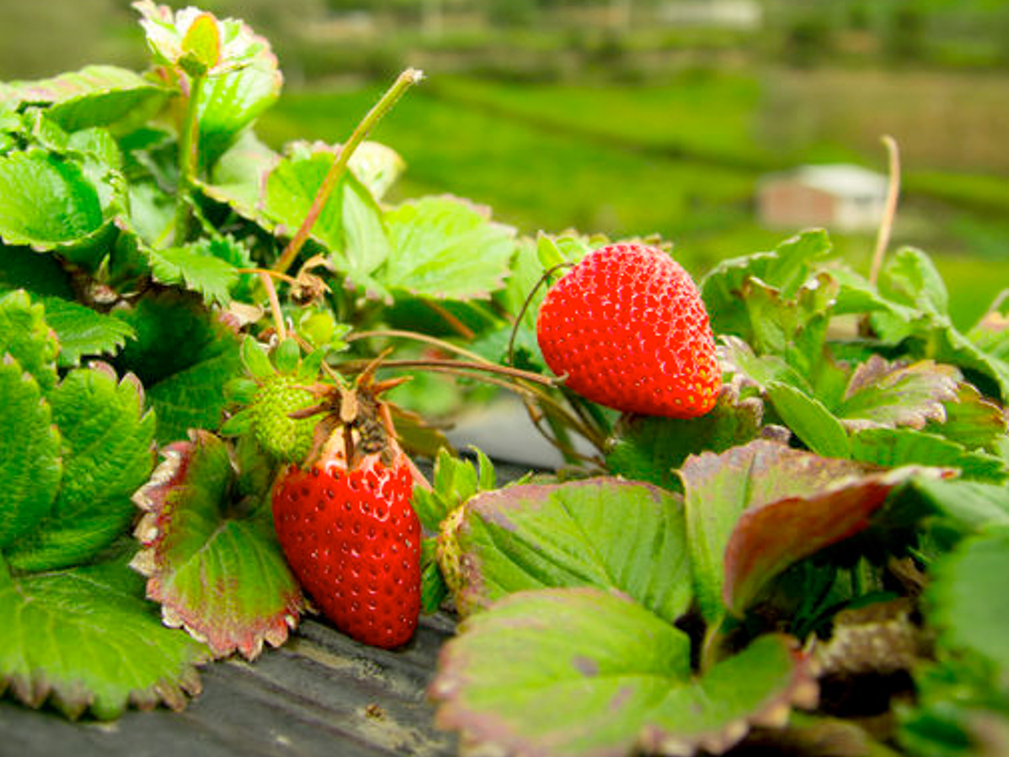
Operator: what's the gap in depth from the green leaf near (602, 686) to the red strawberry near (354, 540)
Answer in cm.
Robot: Estimated 4.4 cm.
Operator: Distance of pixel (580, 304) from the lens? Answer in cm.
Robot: The depth is 25.3 cm.
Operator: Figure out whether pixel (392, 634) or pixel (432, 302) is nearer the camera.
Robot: Pixel (392, 634) is closest.
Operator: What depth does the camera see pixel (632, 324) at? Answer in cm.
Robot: Somewhere near 24.4 cm.
